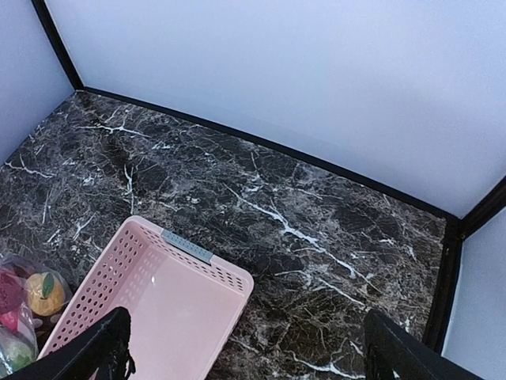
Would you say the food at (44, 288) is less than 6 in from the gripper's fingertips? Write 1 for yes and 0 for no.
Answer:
0
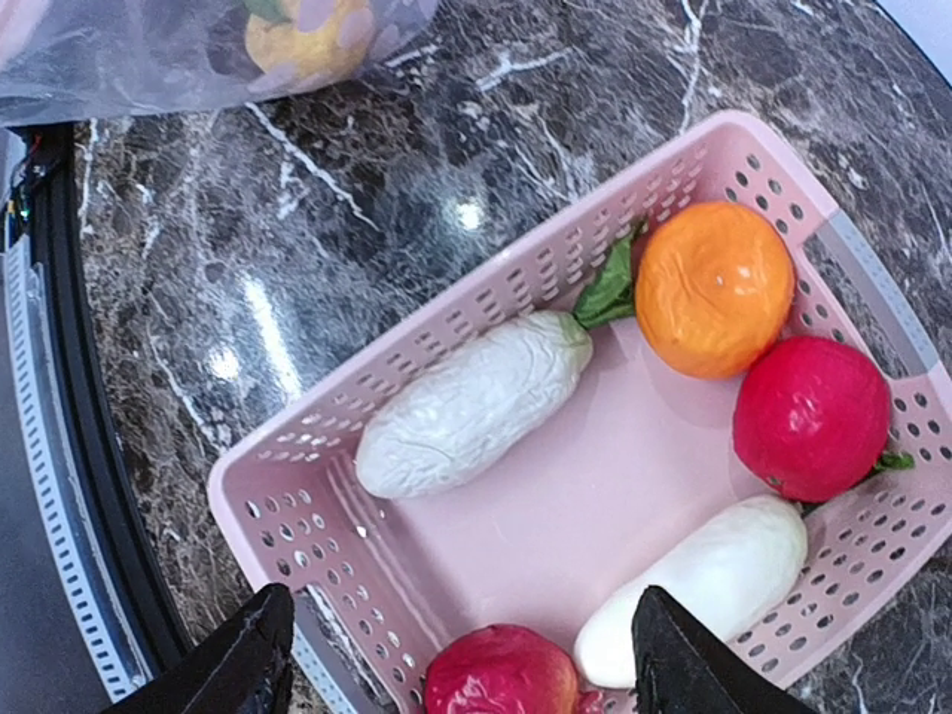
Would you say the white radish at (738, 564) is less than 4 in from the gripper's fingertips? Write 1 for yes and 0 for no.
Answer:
0
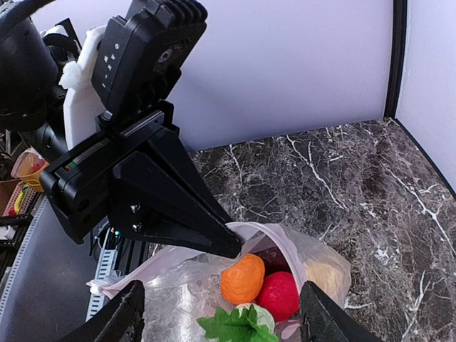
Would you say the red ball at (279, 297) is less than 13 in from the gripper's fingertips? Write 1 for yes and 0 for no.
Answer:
1
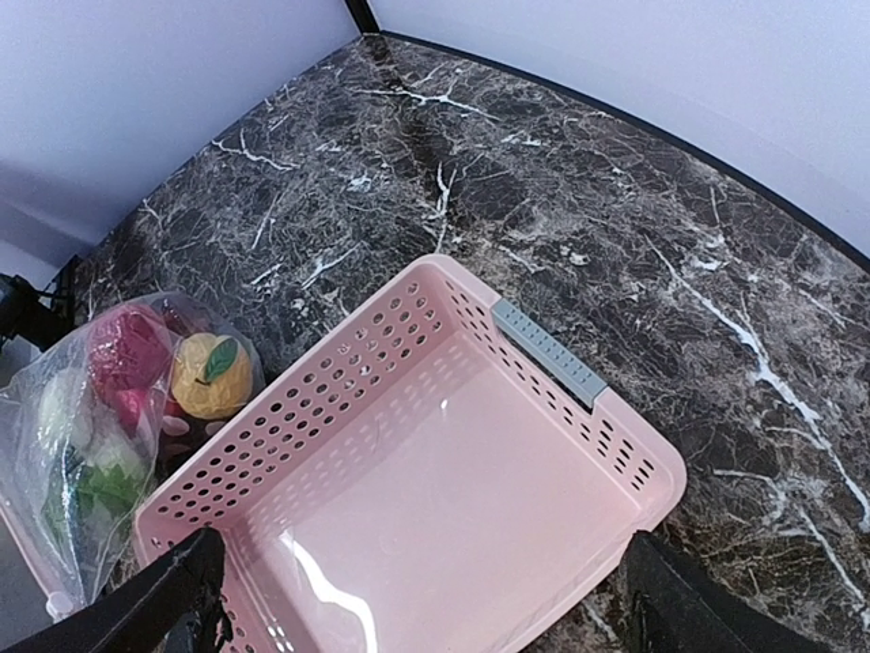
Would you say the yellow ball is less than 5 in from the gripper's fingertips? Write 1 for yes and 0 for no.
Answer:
0
